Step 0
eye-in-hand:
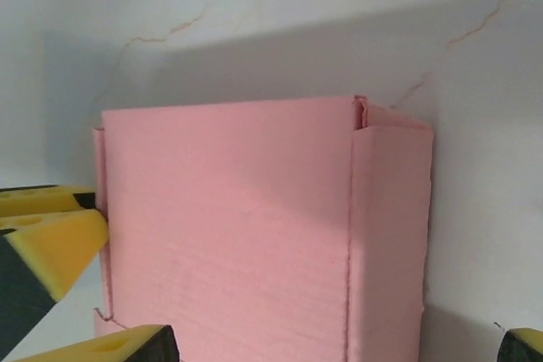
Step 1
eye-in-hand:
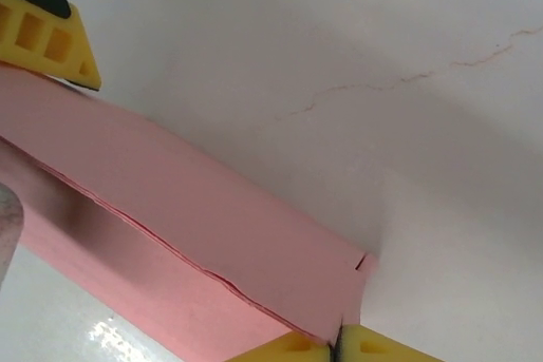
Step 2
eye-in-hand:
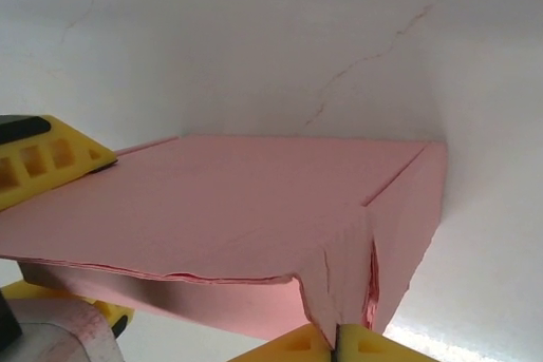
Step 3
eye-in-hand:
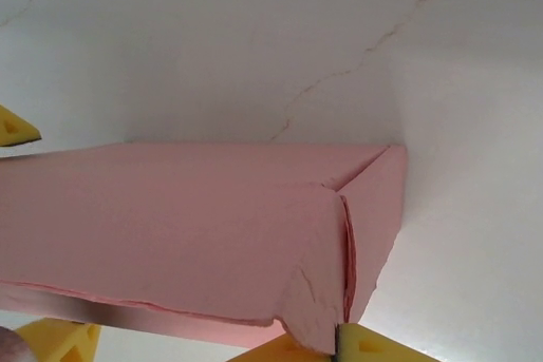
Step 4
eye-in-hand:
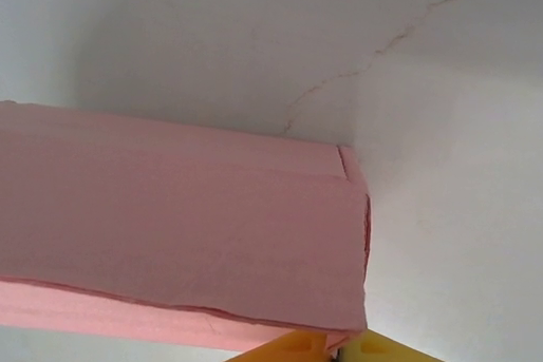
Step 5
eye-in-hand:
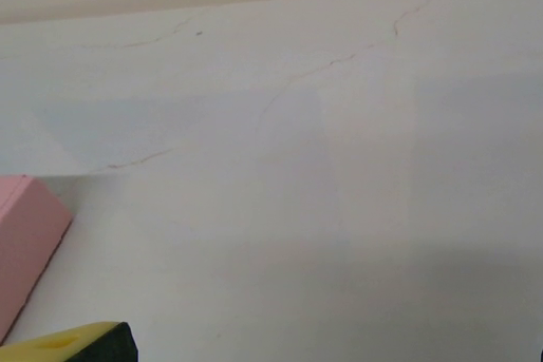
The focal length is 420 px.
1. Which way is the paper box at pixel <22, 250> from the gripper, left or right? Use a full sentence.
The side of the gripper that the paper box at pixel <22, 250> is on is the left.
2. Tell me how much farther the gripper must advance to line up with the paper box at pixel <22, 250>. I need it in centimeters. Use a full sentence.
The remaining forward travel before the fingers are even with the paper box at pixel <22, 250> is 12.6 cm.
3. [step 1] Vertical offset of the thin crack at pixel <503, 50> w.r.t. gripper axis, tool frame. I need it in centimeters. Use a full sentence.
The TCP, moving up or down in the tool frame to center on the thin crack at pixel <503, 50>, needs to go 4.4 cm up.
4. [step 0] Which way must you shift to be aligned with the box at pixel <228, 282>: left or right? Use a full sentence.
The lateral correction needed for the box at pixel <228, 282> is to the left.
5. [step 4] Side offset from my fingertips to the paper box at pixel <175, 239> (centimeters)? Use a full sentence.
The lateral move that lines the hand up with the paper box at pixel <175, 239> is 3.6 cm to the left.
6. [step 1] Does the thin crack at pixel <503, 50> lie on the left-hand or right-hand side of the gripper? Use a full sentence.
To center on the thin crack at pixel <503, 50>, the arm must translate right.
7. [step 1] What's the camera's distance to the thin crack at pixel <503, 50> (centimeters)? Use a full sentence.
The thin crack at pixel <503, 50> is at a depth of 21.9 cm.
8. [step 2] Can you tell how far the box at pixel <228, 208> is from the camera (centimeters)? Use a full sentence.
The box at pixel <228, 208> appears at a camera distance of 11.5 cm.
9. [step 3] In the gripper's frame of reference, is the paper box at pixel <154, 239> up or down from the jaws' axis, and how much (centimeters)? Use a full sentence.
In the tool frame, the up-or-down offset from the tool line to the paper box at pixel <154, 239> is 2.5 cm up.
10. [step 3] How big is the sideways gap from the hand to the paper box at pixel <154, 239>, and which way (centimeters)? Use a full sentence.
Measured sideways from the fingers, the position of the paper box at pixel <154, 239> is 3.8 cm to the left.
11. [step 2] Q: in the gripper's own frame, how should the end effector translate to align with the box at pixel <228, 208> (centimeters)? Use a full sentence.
The planar move that aligns the end effector with the box at pixel <228, 208> is 3.0 cm to the left and 1.8 cm up.
